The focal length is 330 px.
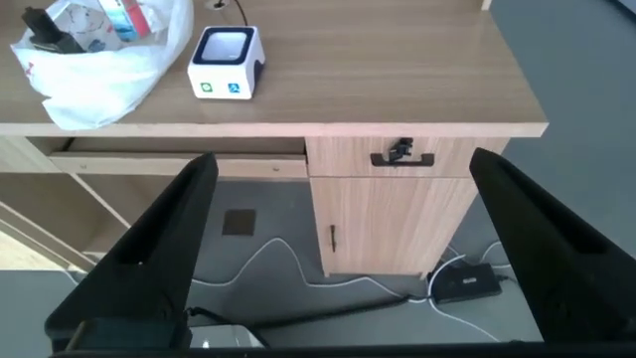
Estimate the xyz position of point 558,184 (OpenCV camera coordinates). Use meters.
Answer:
(0.973, 0.031, 1.289)

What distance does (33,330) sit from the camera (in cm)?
97.2

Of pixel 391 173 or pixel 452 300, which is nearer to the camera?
pixel 391 173

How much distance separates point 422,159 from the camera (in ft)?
1.793

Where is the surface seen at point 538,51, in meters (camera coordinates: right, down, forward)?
(1.168, -0.660, 1.695)

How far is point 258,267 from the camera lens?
1.056 meters

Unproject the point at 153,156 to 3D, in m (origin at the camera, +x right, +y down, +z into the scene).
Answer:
(-0.299, -0.037, 0.597)

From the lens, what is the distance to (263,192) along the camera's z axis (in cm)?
120.8

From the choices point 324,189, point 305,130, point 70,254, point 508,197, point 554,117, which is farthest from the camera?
point 554,117

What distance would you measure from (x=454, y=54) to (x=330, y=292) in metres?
0.759

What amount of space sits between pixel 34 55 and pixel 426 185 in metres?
0.669

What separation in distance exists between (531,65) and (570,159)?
1.880 ft

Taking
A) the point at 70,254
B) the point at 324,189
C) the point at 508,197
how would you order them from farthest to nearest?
the point at 70,254 > the point at 324,189 > the point at 508,197

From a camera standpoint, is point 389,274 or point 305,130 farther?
point 389,274

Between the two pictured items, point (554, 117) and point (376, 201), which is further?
point (554, 117)

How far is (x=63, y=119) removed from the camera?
0.500 metres

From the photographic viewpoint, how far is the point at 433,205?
2.247 ft

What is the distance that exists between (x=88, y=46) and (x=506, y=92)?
0.732m

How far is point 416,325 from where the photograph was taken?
0.992 meters

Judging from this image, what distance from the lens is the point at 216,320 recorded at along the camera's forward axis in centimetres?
96.7

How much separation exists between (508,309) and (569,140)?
860mm

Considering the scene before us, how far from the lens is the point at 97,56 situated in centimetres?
46.7

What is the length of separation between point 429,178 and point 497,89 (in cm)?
18.5
